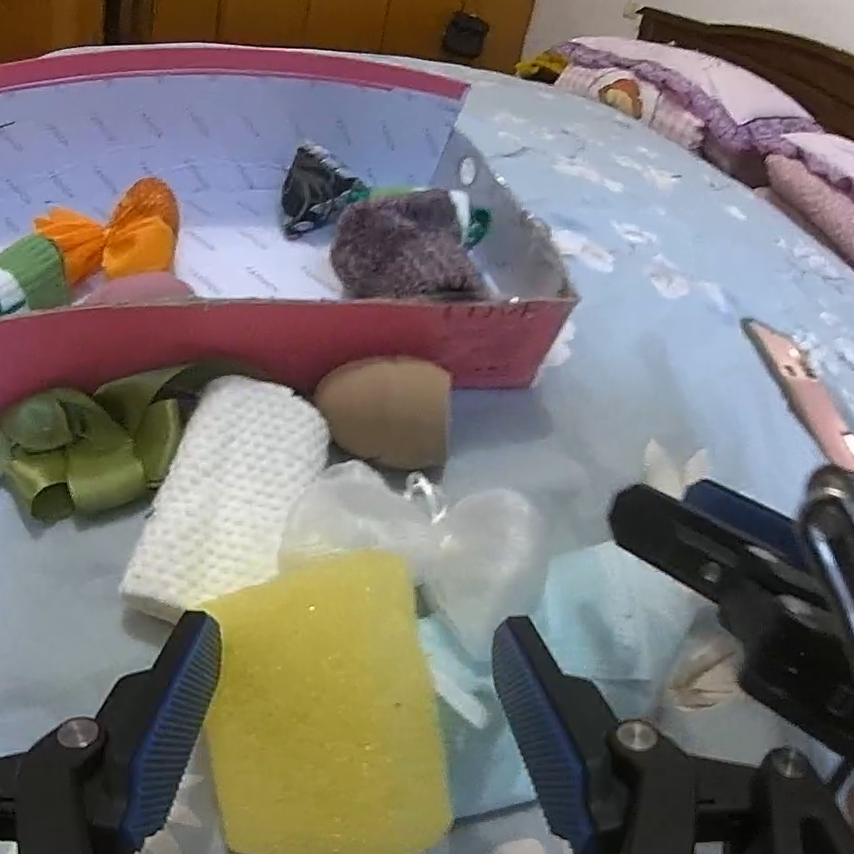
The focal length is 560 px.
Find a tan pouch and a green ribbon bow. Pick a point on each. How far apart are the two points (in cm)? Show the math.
Tan pouch: pixel (390, 410), depth: about 18.2 cm
Green ribbon bow: pixel (85, 441), depth: about 17.4 cm
Gap across the image: about 10.4 cm
Depth gap = 18.2 - 17.4 = 0.8 cm
Distance = sqrt(gap across the image^2 + depth gap^2) = sqrt(10.4^2 + 0.8^2) = 10.4 cm
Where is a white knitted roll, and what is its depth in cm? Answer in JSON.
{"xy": [231, 510], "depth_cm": 15.4}
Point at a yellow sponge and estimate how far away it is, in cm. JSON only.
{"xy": [326, 704], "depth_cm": 10.5}
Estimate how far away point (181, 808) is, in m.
0.123
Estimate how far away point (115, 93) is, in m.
0.216
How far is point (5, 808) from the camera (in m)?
0.060
